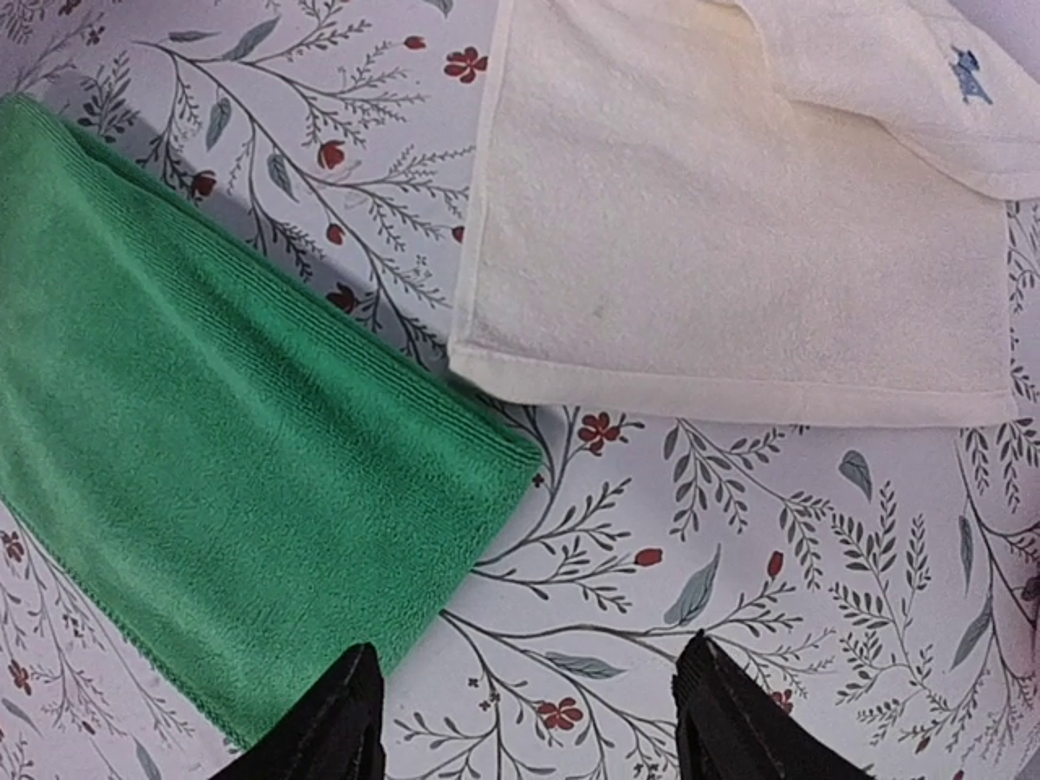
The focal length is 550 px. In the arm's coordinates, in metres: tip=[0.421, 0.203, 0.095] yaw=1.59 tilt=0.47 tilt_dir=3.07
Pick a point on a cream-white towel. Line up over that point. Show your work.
Cream-white towel: at (732, 223)
Spot straight below the gripper: (516, 551)
Offset right in the picture ≈ 0.079 m
Offset up in the picture ≈ 0.112 m
Picture right, in the arm's axes = (cos(yaw), sin(yaw)) = (cos(1.59), sin(1.59)) = (-0.019, 1.000)
Picture up, in the arm's axes = (-sin(yaw), cos(yaw)) = (-1.000, -0.019)
Move = offset right × picture right + offset up × picture up = 0.079 × (-0.019, 1.000) + 0.112 × (-1.000, -0.019) = (-0.114, 0.077) m
New position = tip + move = (0.421, 0.203) + (-0.114, 0.077) = (0.307, 0.280) m
Length of the move = √((-0.114)² + 0.077²) = 0.138 m
Lined up already (within 0.02 m)? 0.138 ≥ 0.02, so no
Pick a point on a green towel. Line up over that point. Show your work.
Green towel: at (268, 496)
Spot straight below the gripper: (516, 551)
Offset right in the picture ≈ -0.082 m
Offset up in the picture ≈ 0.021 m
Picture right, in the arm's axes = (cos(yaw), sin(yaw)) = (cos(1.59), sin(1.59)) = (-0.019, 1.000)
Picture up, in the arm's axes = (-sin(yaw), cos(yaw)) = (-1.000, -0.019)
Move = offset right × picture right + offset up × picture up = -0.082 × (-0.019, 1.000) + 0.021 × (-1.000, -0.019) = (-0.019, -0.082) m
New position = tip + move = (0.421, 0.203) + (-0.019, -0.082) = (0.402, 0.121) m
Length of the move = √((-0.019)² + (-0.082)²) = 0.084 m
Lined up already (within 0.02 m)? 0.084 ≥ 0.02, so no
